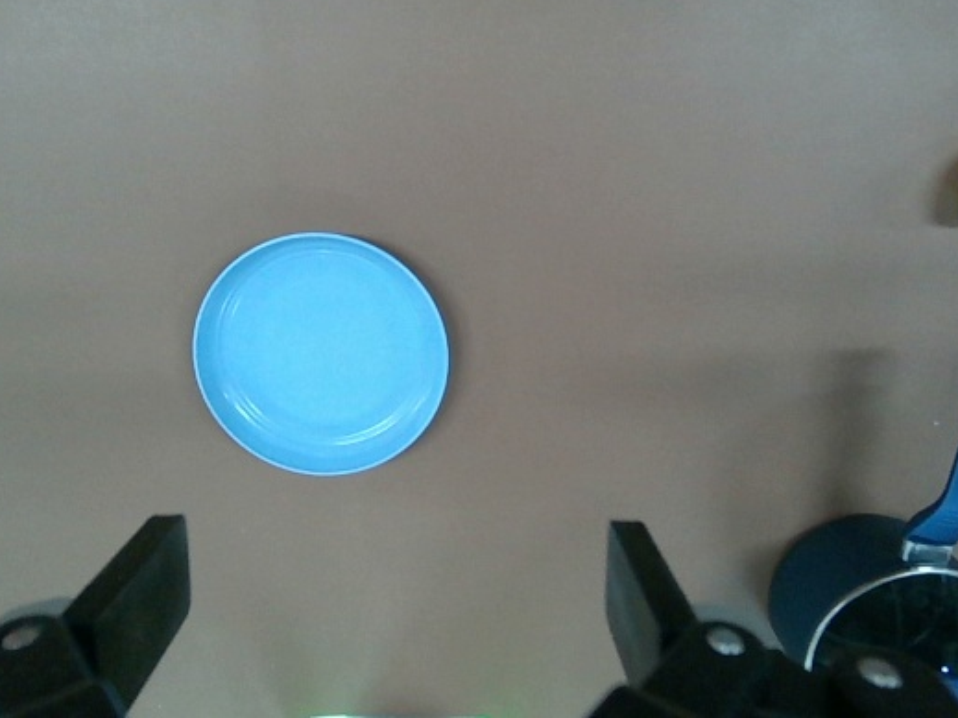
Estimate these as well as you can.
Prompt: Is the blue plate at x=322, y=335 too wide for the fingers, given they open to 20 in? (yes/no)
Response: No.

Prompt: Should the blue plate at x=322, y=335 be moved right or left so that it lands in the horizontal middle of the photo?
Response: right

